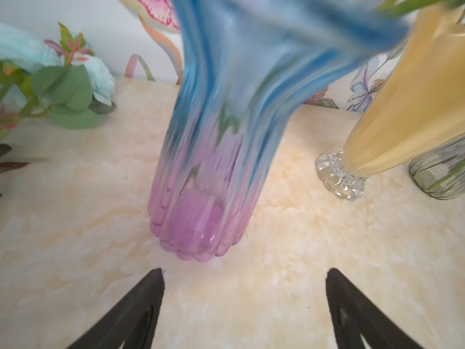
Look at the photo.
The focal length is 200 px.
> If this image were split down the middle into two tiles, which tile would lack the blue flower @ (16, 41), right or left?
right
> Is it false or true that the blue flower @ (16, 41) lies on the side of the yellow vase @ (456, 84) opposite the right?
true
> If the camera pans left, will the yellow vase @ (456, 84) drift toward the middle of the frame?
no
